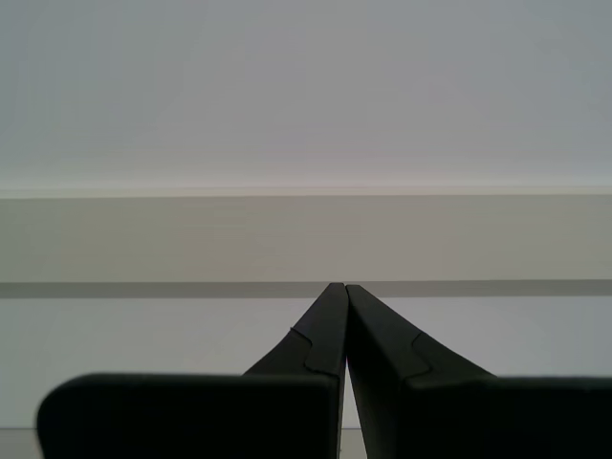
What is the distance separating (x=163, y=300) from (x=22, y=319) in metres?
0.191

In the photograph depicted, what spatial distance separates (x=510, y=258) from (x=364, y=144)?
22.1 cm

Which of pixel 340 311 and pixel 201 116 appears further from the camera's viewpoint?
pixel 201 116

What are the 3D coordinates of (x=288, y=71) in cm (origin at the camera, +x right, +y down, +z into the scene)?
(-1.9, -16.9, 40.6)

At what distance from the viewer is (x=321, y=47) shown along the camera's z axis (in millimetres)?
399

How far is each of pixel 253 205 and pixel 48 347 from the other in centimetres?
34.5

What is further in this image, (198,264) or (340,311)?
(198,264)

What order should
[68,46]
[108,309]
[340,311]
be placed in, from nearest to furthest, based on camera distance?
[340,311] < [68,46] < [108,309]

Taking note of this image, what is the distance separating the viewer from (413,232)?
0.438 m

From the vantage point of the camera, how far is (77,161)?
1.424ft

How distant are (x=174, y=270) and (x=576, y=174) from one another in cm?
48.7

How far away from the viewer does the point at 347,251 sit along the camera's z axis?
17.51 inches

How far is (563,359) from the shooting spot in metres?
0.484

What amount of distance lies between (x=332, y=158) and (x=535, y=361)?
0.374 metres

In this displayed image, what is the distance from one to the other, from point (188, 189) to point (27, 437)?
417mm

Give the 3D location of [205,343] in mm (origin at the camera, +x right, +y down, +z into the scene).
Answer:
(-131, 152, 490)

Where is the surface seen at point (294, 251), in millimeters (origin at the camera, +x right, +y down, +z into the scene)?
(-14, 29, 446)

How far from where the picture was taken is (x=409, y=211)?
43.0 centimetres

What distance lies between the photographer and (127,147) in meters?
0.430

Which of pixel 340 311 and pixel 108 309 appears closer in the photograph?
pixel 340 311

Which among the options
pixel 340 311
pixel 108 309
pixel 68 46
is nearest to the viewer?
pixel 340 311

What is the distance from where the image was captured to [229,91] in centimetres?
41.2

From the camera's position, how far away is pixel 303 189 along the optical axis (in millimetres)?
433
